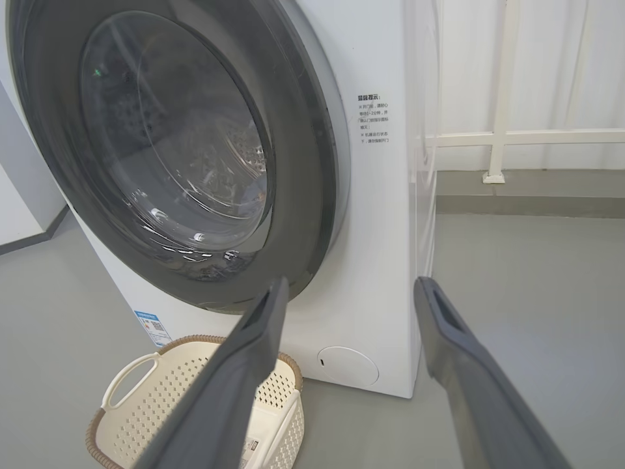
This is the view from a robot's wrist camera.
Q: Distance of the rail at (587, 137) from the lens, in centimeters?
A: 83.5
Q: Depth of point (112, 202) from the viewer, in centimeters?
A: 49.0
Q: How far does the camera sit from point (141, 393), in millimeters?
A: 515
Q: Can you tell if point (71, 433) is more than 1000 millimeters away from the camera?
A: No.
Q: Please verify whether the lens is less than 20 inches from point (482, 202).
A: No.
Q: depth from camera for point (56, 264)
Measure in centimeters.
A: 122.7
